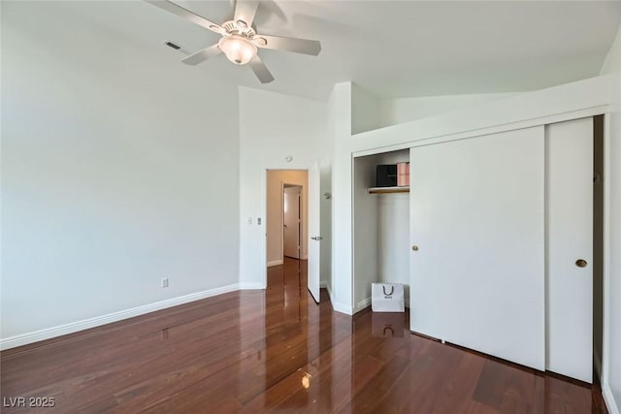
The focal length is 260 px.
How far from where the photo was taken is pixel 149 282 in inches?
129

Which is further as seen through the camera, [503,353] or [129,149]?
[129,149]

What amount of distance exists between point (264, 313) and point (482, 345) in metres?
2.27

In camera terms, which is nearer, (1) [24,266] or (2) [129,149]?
(1) [24,266]

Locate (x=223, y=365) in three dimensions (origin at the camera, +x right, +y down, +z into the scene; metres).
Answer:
(-0.72, 1.31, 2.17)

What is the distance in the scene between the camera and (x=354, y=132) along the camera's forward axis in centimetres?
321

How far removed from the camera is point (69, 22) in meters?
2.66

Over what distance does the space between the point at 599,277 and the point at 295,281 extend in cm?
370

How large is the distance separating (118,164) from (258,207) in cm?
186

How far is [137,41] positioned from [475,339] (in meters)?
4.70

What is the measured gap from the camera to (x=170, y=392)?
73.3 inches

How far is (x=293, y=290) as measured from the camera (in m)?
4.14

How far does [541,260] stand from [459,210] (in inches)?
27.0

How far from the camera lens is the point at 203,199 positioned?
12.3 feet

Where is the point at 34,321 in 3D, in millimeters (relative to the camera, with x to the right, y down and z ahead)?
(-2657, 1102, 2529)

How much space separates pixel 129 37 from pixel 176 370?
3.47 meters

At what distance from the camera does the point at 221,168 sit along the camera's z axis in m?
3.93

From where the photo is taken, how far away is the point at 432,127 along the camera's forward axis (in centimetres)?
253

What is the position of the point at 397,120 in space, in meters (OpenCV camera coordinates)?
(1.16, -1.15, 3.50)

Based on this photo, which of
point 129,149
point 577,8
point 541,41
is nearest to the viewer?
point 577,8

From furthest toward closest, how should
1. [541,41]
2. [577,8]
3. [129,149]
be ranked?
1. [129,149]
2. [541,41]
3. [577,8]

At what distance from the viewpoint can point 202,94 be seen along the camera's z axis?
3.69 m

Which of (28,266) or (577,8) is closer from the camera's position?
(577,8)
